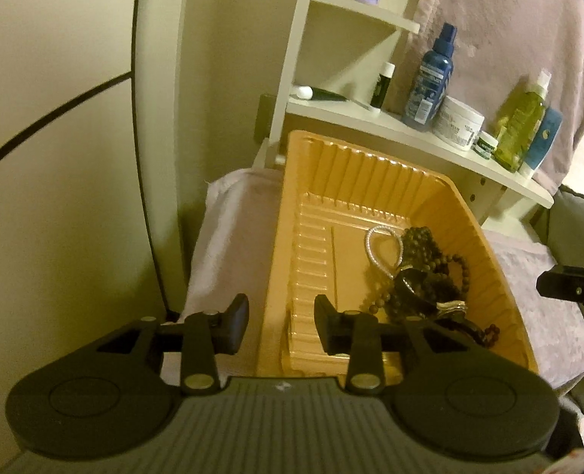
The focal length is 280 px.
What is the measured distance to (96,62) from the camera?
0.689 feet

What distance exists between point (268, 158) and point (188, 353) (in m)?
0.292

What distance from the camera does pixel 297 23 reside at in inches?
8.64

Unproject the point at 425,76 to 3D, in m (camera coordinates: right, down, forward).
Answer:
(0.162, -0.193, 0.273)

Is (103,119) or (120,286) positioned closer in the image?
(103,119)

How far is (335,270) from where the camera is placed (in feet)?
0.823

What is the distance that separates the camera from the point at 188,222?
1.774 feet

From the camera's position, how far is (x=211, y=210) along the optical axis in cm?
31.6

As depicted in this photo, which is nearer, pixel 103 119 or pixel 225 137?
pixel 103 119

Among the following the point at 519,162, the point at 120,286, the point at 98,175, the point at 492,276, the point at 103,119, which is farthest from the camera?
the point at 120,286

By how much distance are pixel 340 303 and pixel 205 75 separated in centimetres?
35.0

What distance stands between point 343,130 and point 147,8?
307 millimetres

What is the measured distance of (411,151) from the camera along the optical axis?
1.254 ft

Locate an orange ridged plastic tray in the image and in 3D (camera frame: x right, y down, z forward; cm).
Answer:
(351, 173), at (6.7, -7.1, 30.6)

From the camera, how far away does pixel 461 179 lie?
0.415 metres

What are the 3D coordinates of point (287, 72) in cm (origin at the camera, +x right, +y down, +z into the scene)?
(-0.4, -16.9, 25.6)

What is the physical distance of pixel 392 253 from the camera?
0.282 m

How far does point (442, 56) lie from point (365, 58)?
0.344 feet
